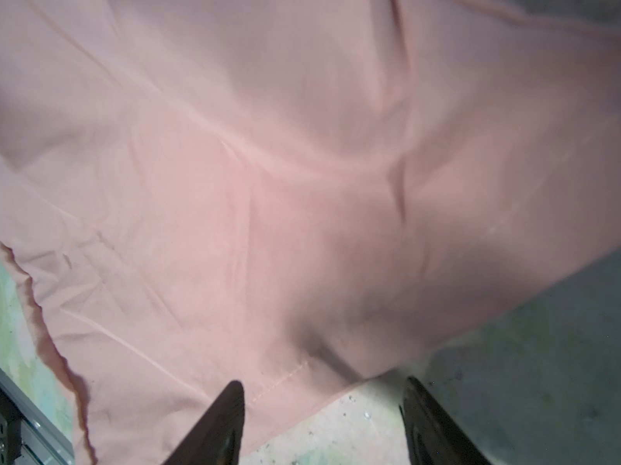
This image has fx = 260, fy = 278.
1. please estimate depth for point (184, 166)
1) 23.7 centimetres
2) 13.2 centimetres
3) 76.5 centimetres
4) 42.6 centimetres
2
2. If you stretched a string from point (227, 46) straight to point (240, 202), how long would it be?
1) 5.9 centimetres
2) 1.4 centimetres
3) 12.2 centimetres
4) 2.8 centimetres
1
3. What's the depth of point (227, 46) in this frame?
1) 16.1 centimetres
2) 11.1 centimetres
2
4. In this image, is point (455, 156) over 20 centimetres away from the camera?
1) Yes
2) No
2
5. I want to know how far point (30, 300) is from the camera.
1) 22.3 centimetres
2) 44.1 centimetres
1
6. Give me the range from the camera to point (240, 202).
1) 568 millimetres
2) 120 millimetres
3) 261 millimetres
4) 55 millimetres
2
